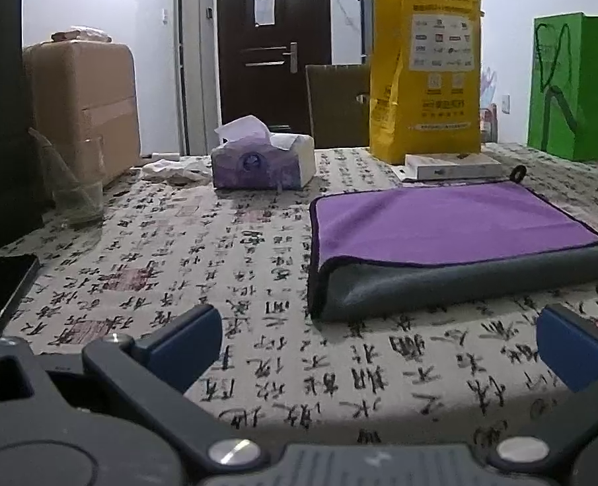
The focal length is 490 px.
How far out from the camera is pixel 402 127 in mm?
794

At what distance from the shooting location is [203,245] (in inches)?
20.09

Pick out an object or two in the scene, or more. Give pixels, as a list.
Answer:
- folded purple-grey towel (463, 249)

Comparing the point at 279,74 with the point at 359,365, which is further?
the point at 279,74

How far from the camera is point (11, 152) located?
0.529 meters

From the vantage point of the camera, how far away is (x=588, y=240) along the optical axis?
42.3 cm

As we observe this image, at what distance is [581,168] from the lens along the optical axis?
0.720m

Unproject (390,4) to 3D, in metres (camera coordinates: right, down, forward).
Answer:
(0.147, -0.403, 0.758)

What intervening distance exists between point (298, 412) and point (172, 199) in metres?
0.488

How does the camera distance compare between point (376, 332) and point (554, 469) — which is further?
point (376, 332)

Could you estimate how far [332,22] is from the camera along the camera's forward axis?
15.221 ft

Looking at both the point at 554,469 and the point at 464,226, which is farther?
the point at 464,226

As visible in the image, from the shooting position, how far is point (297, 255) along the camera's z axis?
1.552ft

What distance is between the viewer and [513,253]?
1.381 ft

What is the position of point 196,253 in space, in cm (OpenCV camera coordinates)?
(-10.2, 1.2, 48.6)

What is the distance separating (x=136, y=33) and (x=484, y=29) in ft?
6.898

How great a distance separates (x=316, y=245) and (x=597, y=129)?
622mm

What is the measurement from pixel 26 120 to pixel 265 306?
0.419 metres
